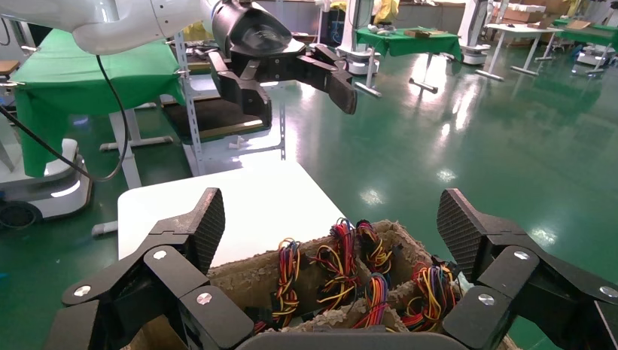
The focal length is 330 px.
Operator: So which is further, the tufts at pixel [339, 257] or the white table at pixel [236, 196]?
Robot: The white table
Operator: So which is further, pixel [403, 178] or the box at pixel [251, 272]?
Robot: Pixel [403, 178]
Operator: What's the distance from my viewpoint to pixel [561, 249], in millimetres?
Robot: 1576 millimetres
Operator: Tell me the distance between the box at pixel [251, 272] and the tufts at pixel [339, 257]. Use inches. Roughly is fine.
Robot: 5 inches
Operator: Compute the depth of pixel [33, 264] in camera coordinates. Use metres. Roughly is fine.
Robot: 1.48 metres
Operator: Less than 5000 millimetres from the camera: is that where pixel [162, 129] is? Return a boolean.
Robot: True
